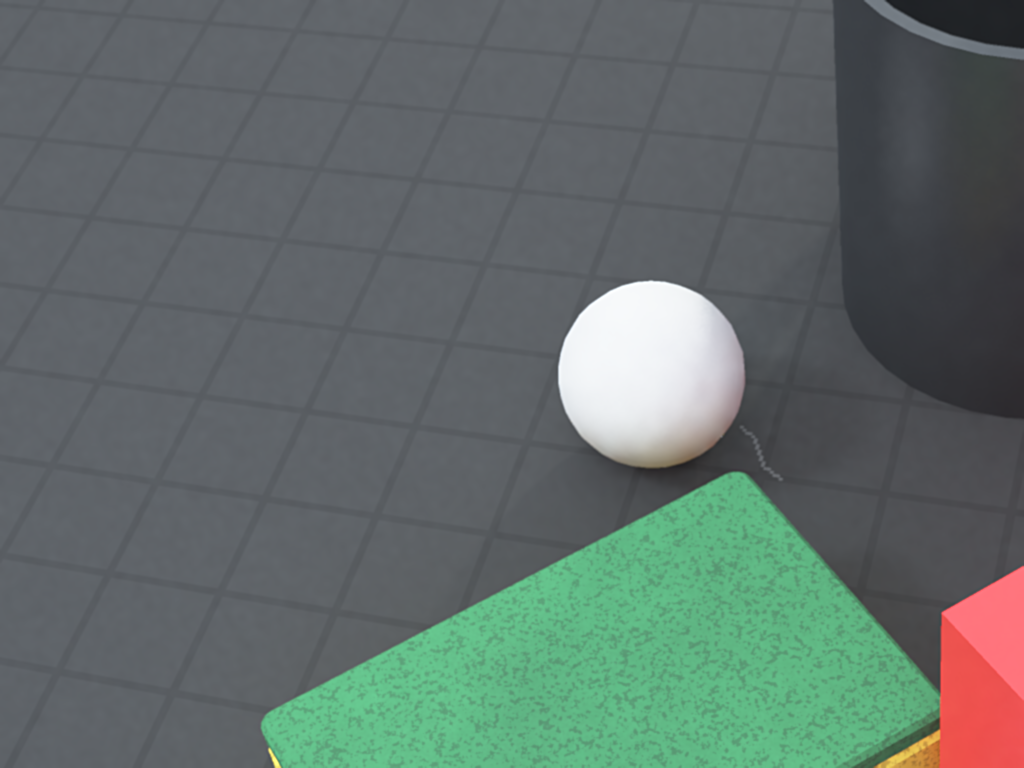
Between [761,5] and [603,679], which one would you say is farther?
[761,5]

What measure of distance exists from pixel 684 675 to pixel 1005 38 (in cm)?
18.5

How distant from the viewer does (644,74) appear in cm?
58.0

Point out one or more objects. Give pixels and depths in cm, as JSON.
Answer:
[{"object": "ball", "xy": [651, 374], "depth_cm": 45.9}]

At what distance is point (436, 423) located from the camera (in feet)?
1.658

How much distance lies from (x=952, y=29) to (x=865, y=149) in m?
0.063

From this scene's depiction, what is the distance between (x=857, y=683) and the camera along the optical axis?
1.328ft

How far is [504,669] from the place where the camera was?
41.7 centimetres

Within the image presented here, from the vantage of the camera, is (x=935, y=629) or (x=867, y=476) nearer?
(x=935, y=629)

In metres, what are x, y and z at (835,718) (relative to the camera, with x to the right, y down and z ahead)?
(0.058, 0.060, 0.400)

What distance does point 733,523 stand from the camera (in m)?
0.434

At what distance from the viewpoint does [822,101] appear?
0.564 m

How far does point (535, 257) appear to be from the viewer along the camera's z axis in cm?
53.8

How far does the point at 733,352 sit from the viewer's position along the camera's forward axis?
470mm

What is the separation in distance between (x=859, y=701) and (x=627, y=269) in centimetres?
15.8

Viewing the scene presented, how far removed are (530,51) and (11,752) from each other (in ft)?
0.779

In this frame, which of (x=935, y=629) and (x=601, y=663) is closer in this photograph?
(x=601, y=663)

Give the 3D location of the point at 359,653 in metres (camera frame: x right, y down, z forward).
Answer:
(-0.032, 0.056, 0.464)
